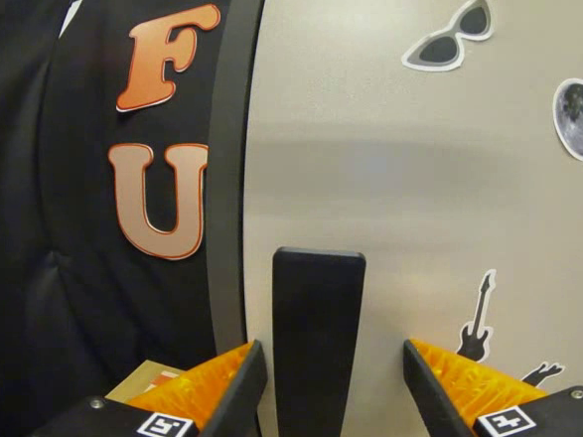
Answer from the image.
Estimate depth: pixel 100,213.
28.3 inches
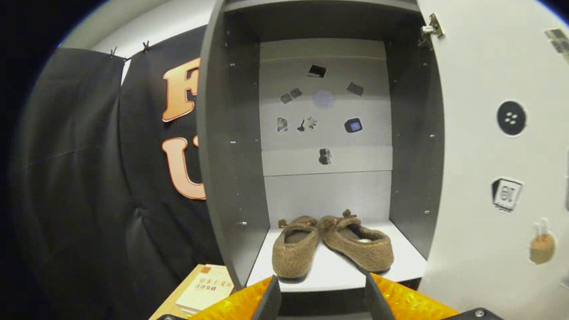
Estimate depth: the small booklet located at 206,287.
21.0 inches
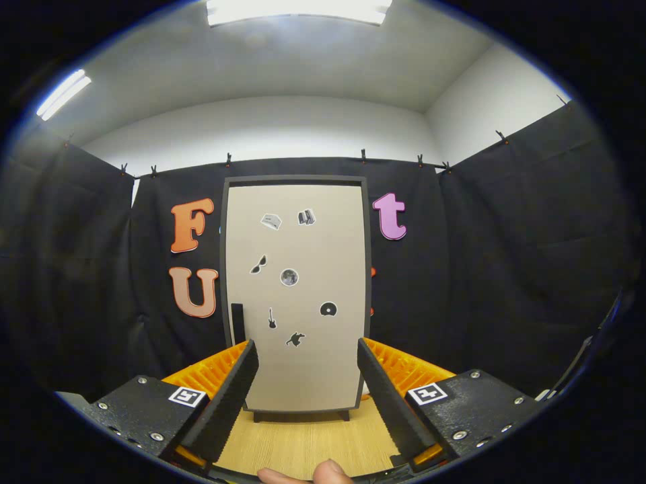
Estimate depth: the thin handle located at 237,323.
17.3 inches
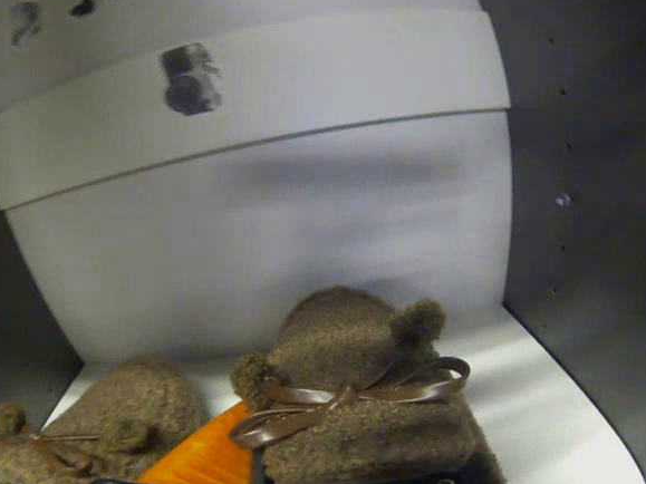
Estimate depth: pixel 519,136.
7.2 inches
